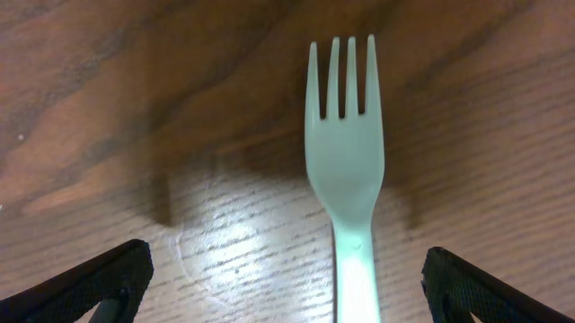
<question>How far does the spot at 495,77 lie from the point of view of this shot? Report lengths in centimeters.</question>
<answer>9.3 centimeters</answer>
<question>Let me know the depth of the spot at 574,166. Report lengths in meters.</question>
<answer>0.099 meters</answer>
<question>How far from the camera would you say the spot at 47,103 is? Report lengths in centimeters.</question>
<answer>9.9 centimeters</answer>
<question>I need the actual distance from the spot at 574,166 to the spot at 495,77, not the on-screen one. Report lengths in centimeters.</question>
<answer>4.3 centimeters</answer>
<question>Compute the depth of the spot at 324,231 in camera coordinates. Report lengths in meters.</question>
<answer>0.108 meters</answer>
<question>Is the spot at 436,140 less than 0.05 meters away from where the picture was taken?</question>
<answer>No</answer>
